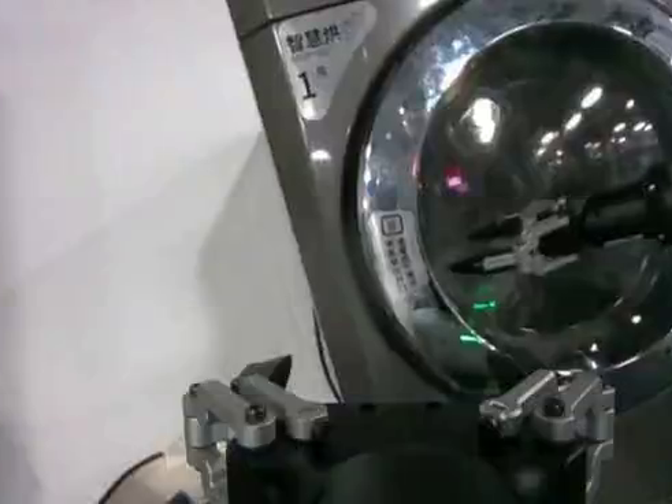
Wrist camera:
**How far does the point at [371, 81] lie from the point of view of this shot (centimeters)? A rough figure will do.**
Roughly 57 centimeters

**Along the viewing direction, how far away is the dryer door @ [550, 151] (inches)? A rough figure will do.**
Roughly 24 inches

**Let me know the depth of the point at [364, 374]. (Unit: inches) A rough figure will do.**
Roughly 22 inches

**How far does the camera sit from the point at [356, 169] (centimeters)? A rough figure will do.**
Roughly 54 centimeters

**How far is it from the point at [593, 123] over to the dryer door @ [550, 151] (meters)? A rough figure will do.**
Roughly 0.08 meters

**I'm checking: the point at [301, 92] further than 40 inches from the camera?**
Nope

